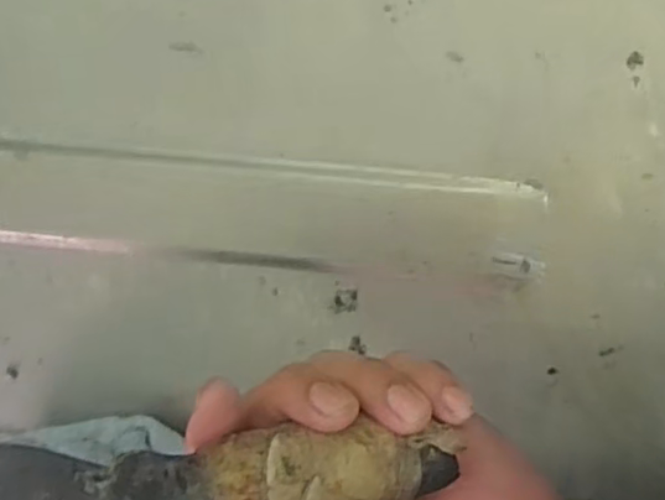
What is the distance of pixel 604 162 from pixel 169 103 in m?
0.201

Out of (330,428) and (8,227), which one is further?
(8,227)

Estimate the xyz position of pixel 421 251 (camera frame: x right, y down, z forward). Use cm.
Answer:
(4.1, 0.1, 35.0)

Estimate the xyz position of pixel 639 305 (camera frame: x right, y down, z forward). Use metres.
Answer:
(0.143, 0.026, 0.340)

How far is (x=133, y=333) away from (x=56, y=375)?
0.052 m

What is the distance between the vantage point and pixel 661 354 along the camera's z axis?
0.343 metres

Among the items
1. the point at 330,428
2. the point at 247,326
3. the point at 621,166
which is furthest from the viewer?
the point at 247,326

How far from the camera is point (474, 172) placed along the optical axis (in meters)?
0.342

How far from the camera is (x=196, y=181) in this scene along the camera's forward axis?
373mm

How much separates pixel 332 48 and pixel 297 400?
170 mm

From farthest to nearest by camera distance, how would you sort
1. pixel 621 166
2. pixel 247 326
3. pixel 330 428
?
pixel 247 326 > pixel 621 166 > pixel 330 428

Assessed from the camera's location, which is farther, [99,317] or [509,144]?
[99,317]

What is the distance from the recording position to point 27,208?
39.0cm

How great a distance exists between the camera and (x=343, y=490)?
0.236 m

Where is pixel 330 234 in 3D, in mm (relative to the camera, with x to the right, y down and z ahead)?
(0, -7, 359)

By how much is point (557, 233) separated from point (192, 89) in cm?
18.0

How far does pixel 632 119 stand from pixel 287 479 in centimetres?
21.2

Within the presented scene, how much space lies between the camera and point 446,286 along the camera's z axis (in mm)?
352

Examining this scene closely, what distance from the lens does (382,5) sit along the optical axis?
0.335 m

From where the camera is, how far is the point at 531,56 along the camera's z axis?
32.7 cm

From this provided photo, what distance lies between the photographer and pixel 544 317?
13.85 inches

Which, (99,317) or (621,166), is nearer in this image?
(621,166)
